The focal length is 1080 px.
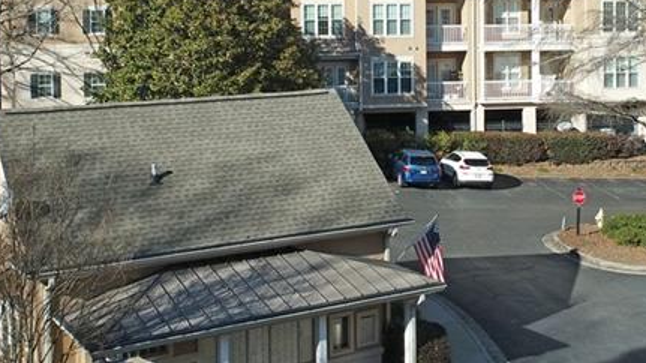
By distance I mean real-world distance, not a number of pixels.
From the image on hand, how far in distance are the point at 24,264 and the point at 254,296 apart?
4.28 metres

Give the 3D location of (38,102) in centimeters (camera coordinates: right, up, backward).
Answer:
(-1160, 327, -4529)

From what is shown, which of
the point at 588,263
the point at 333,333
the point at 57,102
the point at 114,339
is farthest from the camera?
the point at 57,102

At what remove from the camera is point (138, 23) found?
38068 millimetres

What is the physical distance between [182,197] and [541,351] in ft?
29.0

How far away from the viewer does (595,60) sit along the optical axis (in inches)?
1564

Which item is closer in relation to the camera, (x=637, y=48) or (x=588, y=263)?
(x=588, y=263)

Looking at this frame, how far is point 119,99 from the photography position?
124 feet

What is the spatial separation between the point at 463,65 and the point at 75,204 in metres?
33.6

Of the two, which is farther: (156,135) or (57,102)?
(57,102)

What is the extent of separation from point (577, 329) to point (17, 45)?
2749 cm

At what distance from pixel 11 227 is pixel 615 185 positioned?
1262 inches

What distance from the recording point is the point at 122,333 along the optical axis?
17.3 m

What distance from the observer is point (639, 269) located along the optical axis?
3132cm

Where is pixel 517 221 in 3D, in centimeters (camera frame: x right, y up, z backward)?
(678, -138, -3736)

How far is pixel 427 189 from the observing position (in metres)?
42.5

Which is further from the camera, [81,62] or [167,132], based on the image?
[81,62]

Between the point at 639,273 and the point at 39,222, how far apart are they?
778 inches

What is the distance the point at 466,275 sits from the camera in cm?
3032

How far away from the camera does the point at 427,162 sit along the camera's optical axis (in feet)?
139

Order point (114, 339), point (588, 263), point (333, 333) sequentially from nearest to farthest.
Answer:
1. point (114, 339)
2. point (333, 333)
3. point (588, 263)

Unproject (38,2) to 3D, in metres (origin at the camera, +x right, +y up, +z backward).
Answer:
(-11.41, 7.24, -44.19)

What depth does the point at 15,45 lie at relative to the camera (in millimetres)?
44077
